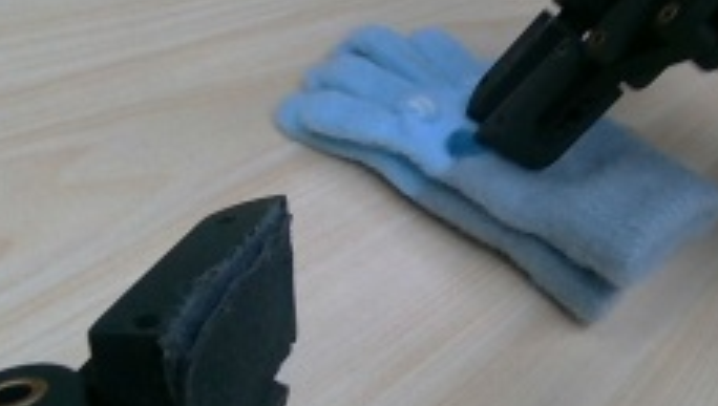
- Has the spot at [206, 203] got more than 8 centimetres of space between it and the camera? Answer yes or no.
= yes
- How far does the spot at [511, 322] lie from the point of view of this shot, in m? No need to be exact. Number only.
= 0.19
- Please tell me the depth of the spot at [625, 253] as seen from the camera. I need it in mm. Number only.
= 174
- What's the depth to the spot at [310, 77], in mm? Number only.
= 244
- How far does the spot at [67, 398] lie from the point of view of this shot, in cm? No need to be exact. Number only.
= 7
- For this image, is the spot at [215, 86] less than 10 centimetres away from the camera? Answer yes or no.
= no
